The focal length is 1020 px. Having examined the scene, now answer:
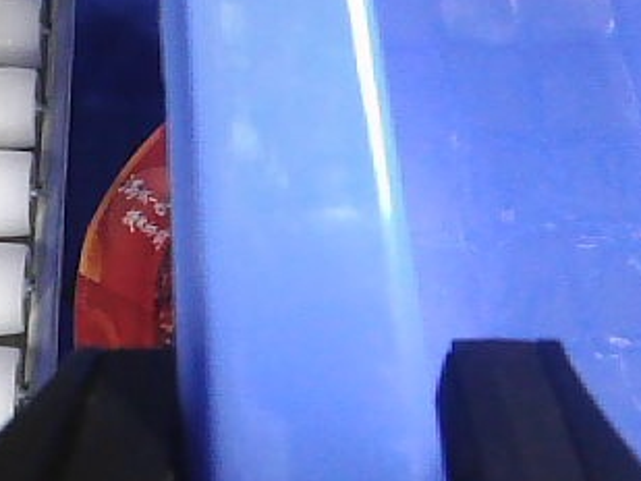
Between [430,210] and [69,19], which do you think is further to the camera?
[69,19]

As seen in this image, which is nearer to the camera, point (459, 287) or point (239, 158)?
point (239, 158)

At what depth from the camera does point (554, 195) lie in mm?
301

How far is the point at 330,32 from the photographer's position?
0.101 metres

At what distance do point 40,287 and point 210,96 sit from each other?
0.852ft

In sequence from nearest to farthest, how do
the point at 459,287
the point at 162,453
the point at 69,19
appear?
the point at 162,453 < the point at 459,287 < the point at 69,19

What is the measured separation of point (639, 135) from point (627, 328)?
6.1 centimetres

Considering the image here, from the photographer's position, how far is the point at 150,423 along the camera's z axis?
0.301 ft

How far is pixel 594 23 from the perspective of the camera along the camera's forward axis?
32.2cm

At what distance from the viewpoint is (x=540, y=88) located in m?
0.312

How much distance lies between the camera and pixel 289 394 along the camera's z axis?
0.291ft

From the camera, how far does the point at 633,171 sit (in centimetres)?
30.8

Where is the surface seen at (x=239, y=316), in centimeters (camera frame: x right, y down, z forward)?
(-0.7, 0.7, 9.0)

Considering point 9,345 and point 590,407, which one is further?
point 9,345

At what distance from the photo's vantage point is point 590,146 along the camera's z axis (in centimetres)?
30.8

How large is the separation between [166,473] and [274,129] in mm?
32

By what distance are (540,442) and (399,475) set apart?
0.012 meters

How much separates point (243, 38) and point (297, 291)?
27mm

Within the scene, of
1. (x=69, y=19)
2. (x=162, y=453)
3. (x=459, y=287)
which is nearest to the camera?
(x=162, y=453)

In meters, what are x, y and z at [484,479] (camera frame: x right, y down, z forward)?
(0.013, 0.019, 0.084)

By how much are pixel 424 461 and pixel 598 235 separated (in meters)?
0.224

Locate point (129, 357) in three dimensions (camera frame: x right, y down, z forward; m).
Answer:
(-0.018, 0.011, 0.101)

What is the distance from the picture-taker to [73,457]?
0.087 meters
